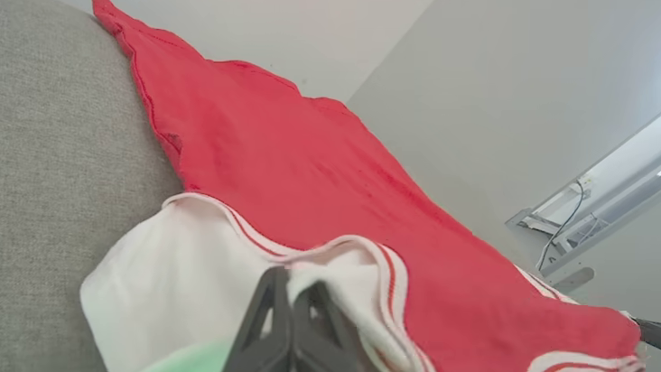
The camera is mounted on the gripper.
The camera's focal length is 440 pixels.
Is the spot at pixel (x=174, y=54) in front of the spot at pixel (x=312, y=64), as seen from the camera?
Answer: Yes
depth from camera for the spot at pixel (x=251, y=58)
Answer: 0.655 metres
Which lies at a shorter distance from the camera: the spot at pixel (x=7, y=340) or the spot at pixel (x=89, y=150)?
Answer: The spot at pixel (x=7, y=340)
how far is the spot at pixel (x=312, y=64) from the spot at pixel (x=274, y=133) in real life
Answer: 0.388 metres
Less than 0.58 metres between the lens and the spot at pixel (x=274, y=133)?
Answer: Yes
Quick one: depth of the spot at pixel (x=238, y=113)?
Answer: 0.344 metres
